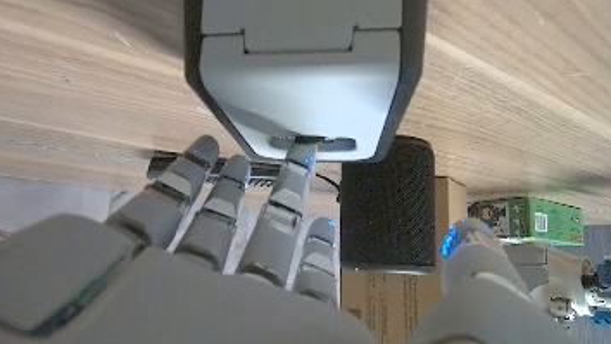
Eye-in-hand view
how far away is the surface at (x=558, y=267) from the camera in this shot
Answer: 535 millimeters
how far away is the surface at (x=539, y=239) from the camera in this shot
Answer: 566 millimeters
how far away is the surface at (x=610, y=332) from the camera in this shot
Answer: 1820 millimeters
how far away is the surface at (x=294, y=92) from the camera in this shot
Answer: 142 millimeters
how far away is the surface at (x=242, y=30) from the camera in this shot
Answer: 133 millimeters
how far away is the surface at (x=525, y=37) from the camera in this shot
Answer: 181 millimeters
